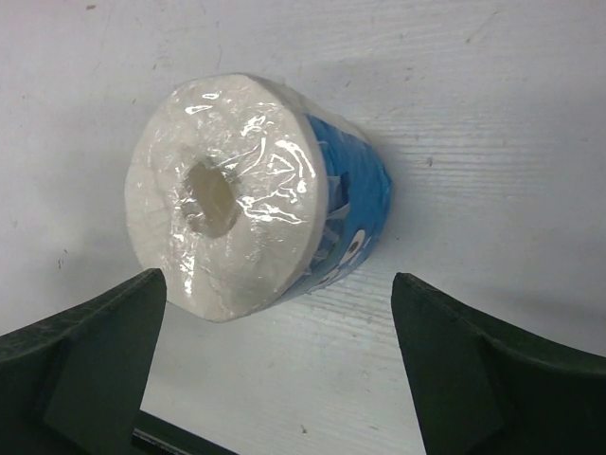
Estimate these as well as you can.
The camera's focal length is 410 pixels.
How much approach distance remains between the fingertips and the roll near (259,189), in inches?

The forward offset of the roll near (259,189) from the gripper's fingertips along the approach axis is 1.4 inches.

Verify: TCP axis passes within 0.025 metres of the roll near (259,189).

yes

